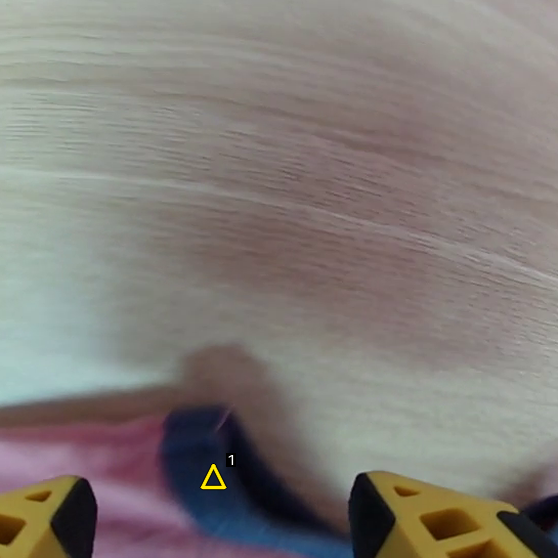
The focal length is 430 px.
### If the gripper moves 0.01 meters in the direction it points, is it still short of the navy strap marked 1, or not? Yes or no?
Yes.

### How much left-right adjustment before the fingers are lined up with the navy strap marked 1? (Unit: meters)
0.003 meters to the left or so.

